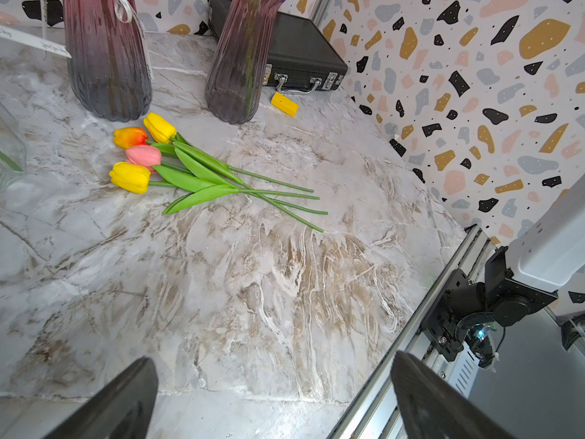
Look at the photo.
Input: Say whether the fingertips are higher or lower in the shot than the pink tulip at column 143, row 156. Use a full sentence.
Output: In the shot, the fingertips appear lower than the pink tulip at column 143, row 156.
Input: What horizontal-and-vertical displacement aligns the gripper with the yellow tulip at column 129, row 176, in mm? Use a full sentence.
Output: To point right at the yellow tulip at column 129, row 176, I need to shift 182 mm left and 4 mm up.
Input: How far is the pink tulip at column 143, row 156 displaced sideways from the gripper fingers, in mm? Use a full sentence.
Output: The side offset from the fingertips to the pink tulip at column 143, row 156 works out to 171 mm left.
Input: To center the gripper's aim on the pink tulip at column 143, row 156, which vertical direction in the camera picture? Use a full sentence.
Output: In the wrist camera image, pointing straight at the pink tulip at column 143, row 156 requires the gripper to move up.
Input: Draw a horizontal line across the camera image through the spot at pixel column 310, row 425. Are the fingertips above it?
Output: Yes.
